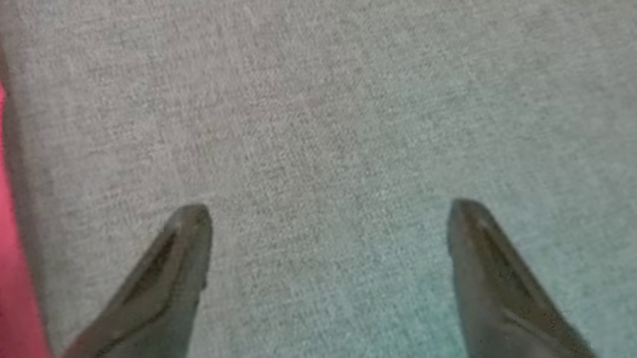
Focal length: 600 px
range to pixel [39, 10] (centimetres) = 15
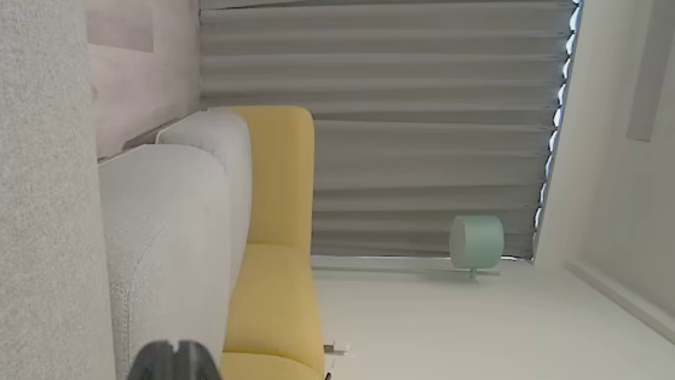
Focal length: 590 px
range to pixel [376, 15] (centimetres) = 319
